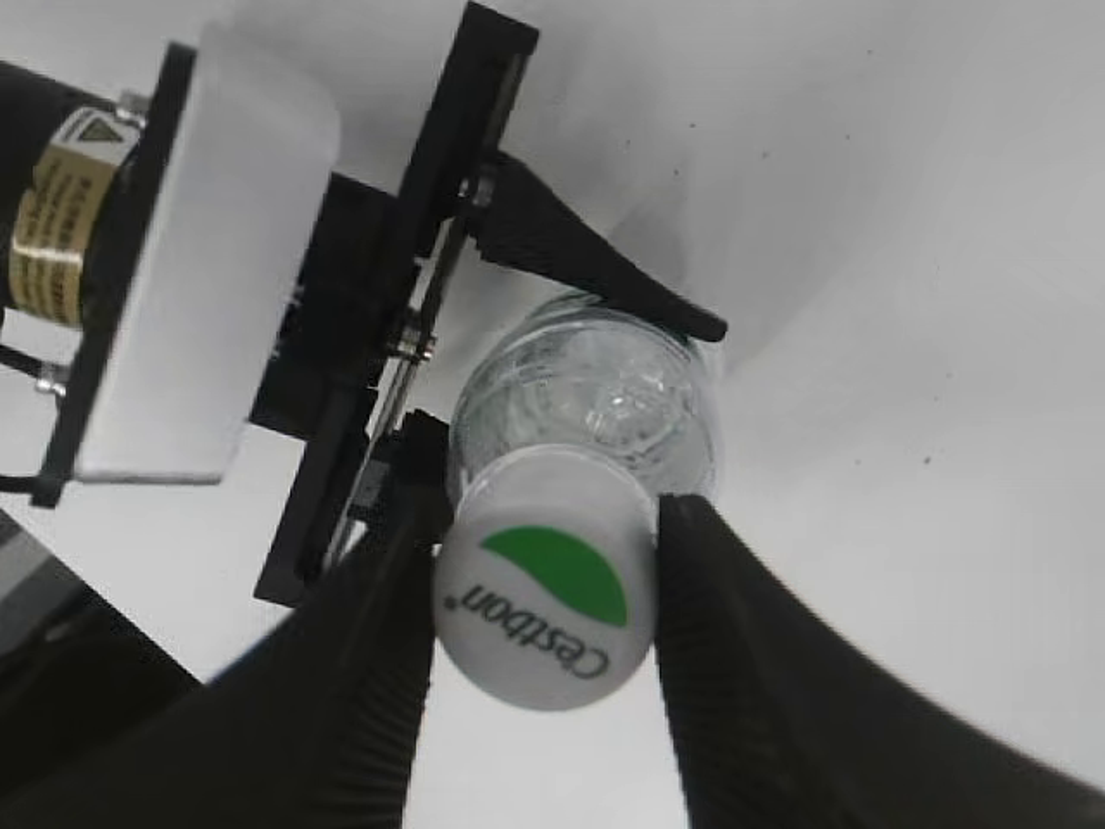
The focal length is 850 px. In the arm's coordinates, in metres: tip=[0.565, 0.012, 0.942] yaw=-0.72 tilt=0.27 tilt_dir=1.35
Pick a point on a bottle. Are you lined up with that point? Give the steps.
Bottle: at (584, 418)
Spot straight below the gripper: (548, 560)
Error right in the image ~ 0.001 m
Error up in the image ~ 0.009 m
Image right, in the arm's axes = (cos(yaw), sin(yaw)) = (cos(-0.72), sin(-0.72)) = (0.752, -0.659)
Image up, in the arm's axes = (-sin(yaw), cos(yaw)) = (0.659, 0.752)
Move = error right * image right + error up * image up = 0.001 * (0.752, -0.659) + 0.009 * (0.659, 0.752) = (0.007, 0.006) m
Goal = tip + move = (0.565, 0.012) + (0.007, 0.006) = (0.572, 0.018) m
Length of the move = sqrt(0.007**2 + 0.006**2) = 0.009 m
Lined up (within 0.02 m)? 0.009 < 0.02, so yes
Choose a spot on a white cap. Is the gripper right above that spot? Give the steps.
White cap: at (546, 562)
Spot straight below the gripper: (548, 560)
Error right in the image ~ 0.001 m
Error up in the image ~ 0.003 m
Image right, in the arm's axes = (cos(yaw), sin(yaw)) = (cos(-0.72), sin(-0.72)) = (0.752, -0.659)
Image up, in the arm's axes = (-sin(yaw), cos(yaw)) = (0.659, 0.752)
Move = error right * image right + error up * image up = 0.001 * (0.752, -0.659) + 0.003 * (0.659, 0.752) = (0.003, 0.002) m
Goal = tip + move = (0.565, 0.012) + (0.003, 0.002) = (0.568, 0.014) m
Length of the move = sqrt(0.003**2 + 0.002**2) = 0.004 m
Lined up (within 0.02 m)? 0.004 < 0.02, so yes
